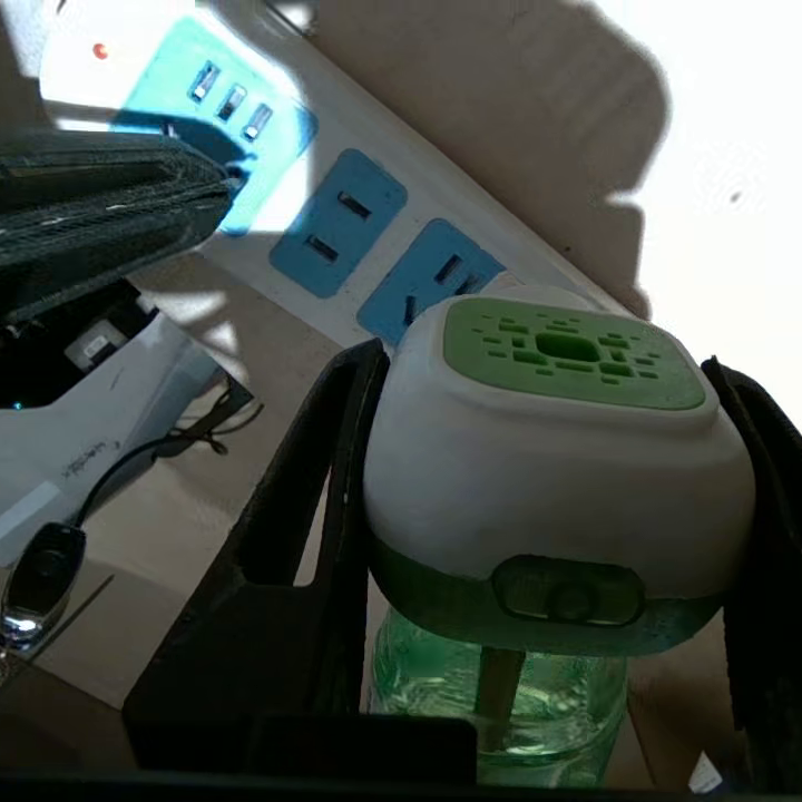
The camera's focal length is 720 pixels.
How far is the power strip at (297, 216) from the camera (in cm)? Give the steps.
Real span ~ 5.4 cm
Opposite edges: (244, 280), (387, 109)
Apparent span = sqrt((387 - 244)**2 + (280 - 109)**2) = 223 px
Depth = focal length * real span / apparent span = 720 * 5.4 / 223 = 17.4 cm
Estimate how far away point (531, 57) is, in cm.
18.8
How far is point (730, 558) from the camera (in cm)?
8.7
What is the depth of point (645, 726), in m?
1.403
